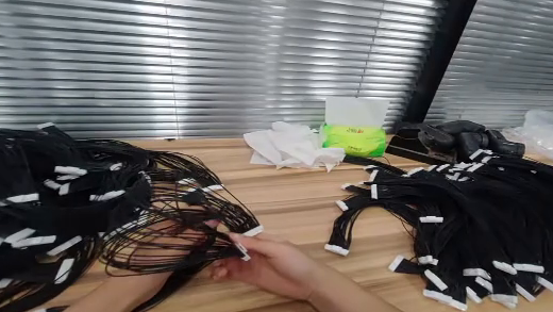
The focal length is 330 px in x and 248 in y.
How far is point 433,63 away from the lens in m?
0.666

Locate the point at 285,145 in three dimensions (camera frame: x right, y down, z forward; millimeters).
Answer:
(19, -27, 626)

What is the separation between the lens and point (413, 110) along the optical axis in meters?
0.782

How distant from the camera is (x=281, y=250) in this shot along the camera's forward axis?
0.356 meters

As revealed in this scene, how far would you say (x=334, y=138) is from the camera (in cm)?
67.4

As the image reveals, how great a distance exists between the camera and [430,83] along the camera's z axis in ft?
2.313

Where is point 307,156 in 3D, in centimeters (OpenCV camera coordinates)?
(5.8, 0.0, 61.1)

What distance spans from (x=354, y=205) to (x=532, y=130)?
64.2cm

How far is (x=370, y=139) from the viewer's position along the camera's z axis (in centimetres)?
67.0

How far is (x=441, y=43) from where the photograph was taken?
63.9cm

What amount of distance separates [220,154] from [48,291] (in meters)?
0.338

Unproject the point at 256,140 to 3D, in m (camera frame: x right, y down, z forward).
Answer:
(-0.034, -0.041, 0.638)

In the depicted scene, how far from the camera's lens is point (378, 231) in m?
0.474

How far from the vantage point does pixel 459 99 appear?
106.4 centimetres
